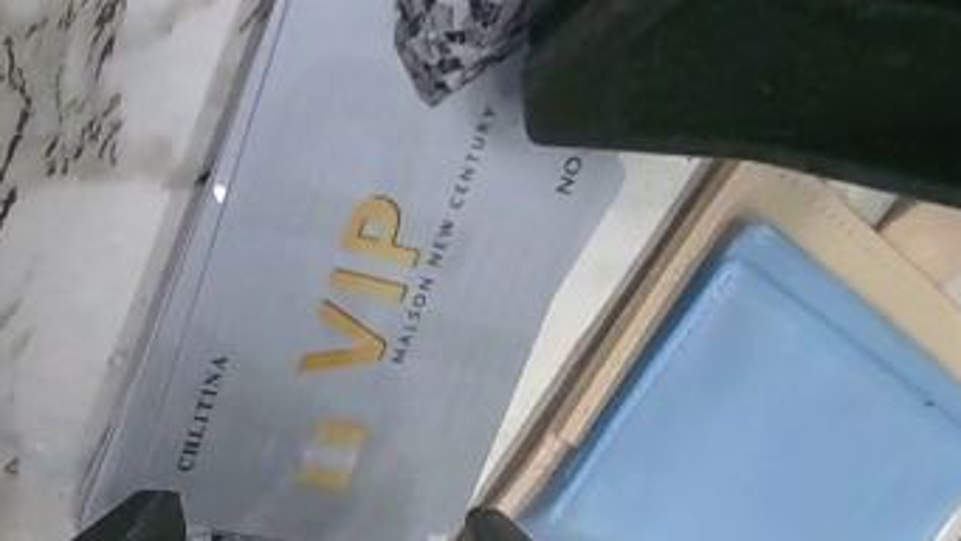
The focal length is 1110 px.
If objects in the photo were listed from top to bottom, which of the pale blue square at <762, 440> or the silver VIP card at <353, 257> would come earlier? the silver VIP card
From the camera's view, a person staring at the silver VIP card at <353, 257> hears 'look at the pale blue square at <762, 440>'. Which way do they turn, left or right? right
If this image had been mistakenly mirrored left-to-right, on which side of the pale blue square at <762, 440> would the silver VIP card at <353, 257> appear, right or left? right
